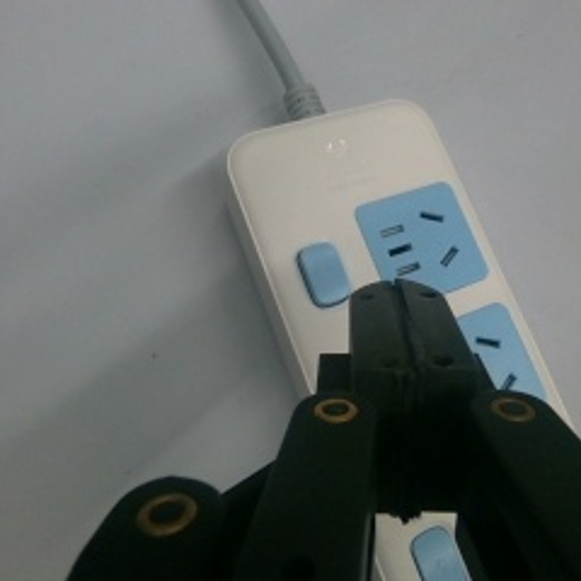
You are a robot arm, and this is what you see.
### Let me know the length of the blue switch at (323, 272). In meters, please.
0.018 m.

### Can you estimate how wide the blue switch at (323, 272) actually is in meters?
0.012 m.

### So how far away from us is the blue switch at (323, 272) in this picture?
A. 0.596 m B. 0.303 m C. 0.154 m D. 0.078 m
C

### How far off is the strip at (352, 170) from whoever took this picture?
A. 0.076 m B. 0.360 m C. 0.165 m
C

